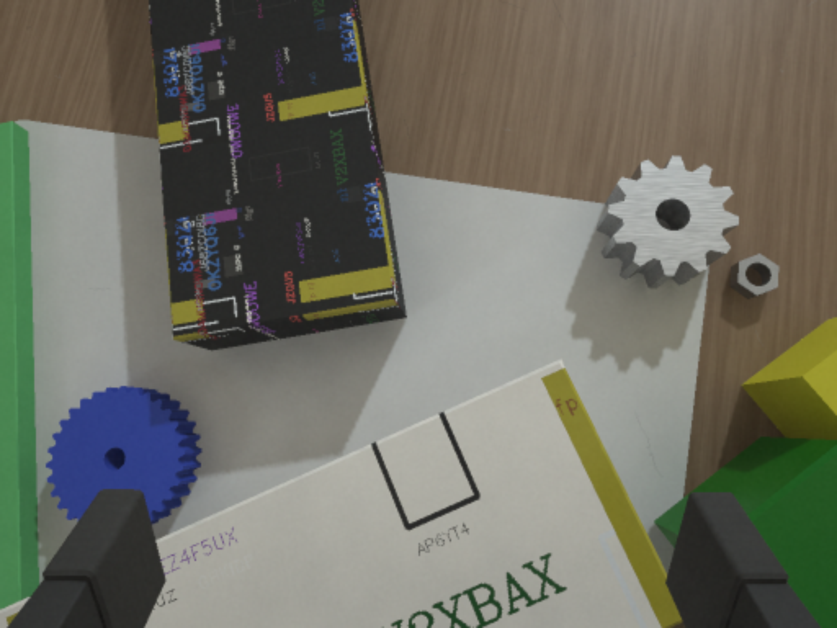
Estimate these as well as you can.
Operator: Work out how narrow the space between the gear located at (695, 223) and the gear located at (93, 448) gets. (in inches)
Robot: 6.2 in
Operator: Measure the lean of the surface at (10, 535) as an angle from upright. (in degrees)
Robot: 87°
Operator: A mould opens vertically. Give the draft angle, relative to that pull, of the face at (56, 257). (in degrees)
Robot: 90°
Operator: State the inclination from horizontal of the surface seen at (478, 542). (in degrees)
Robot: 0°
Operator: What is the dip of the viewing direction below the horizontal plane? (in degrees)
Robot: 78°
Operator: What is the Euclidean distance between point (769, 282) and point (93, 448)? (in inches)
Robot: 9.3 in
